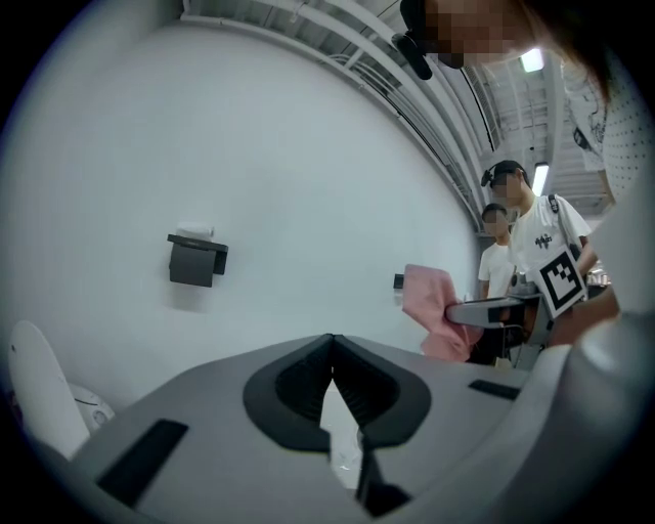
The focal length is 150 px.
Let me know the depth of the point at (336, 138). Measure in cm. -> Its depth is about 72 cm.
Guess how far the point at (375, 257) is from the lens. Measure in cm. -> I'd say 87 cm.
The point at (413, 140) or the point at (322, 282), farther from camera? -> That's the point at (413, 140).
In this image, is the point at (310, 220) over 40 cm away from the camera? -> Yep.
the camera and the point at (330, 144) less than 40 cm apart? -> Nope.
